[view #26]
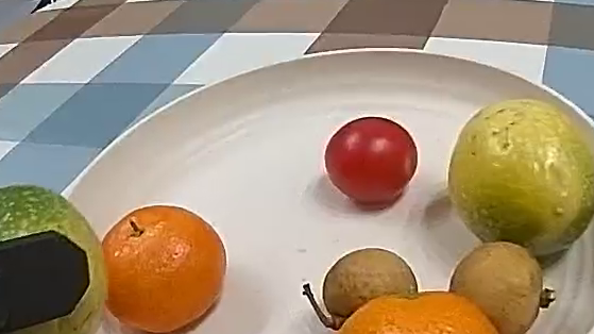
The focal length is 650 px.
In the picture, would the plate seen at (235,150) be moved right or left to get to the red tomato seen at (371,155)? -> right
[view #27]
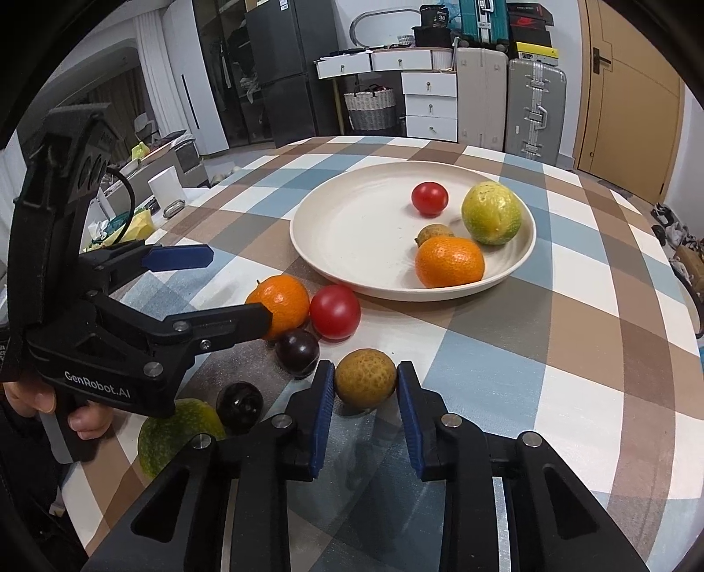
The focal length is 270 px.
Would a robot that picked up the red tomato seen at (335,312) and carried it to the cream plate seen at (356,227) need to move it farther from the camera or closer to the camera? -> farther
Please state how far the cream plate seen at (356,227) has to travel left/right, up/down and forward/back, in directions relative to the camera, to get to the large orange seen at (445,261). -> 2.0in right, 1.7in down, 3.4in back
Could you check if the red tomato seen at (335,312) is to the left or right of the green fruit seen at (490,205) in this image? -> left
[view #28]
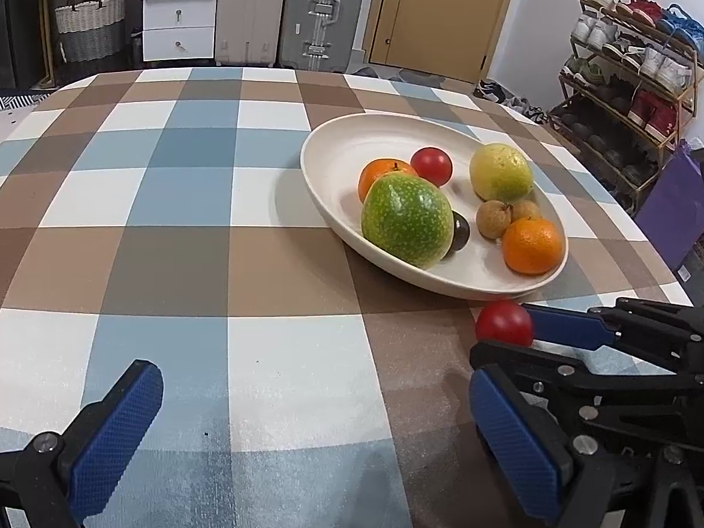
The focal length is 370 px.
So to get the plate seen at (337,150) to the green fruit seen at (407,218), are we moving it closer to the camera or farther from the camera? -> closer
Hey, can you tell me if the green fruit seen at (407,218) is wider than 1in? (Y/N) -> Y
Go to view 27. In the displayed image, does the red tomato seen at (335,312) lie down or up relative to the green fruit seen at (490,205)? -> down
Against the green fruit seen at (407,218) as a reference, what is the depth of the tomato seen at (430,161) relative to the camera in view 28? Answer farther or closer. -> farther
